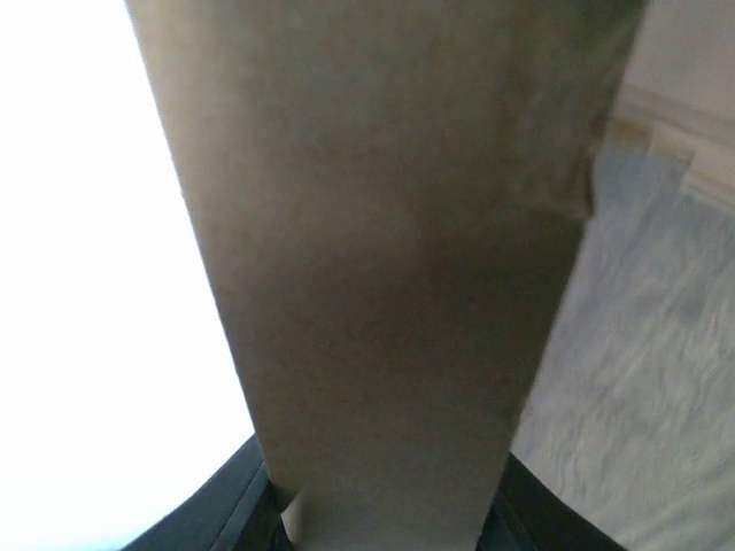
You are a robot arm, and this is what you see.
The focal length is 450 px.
Which one's further back, point x=573, y=478 or point x=303, y=417? Tell me briefly. That's point x=573, y=478.
which one is more distant point x=663, y=251 or point x=322, y=444
Tell me briefly. I'd go with point x=663, y=251.
Give me the depth of point x=712, y=445. Tell me briefly. Somewhere near 28.3 centimeters.
distance camera point x=597, y=413
Tell me briefly. Roughly 36.4 centimeters.
Let me know whether point x=691, y=414 is farther from the camera than 17 centimeters. Return a boolean. true
